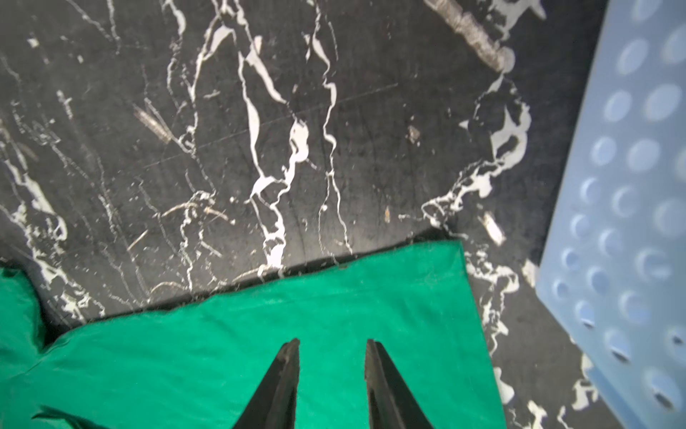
fingertip-to-green cloth seen at column 153, row 368 distance: 23.2 centimeters
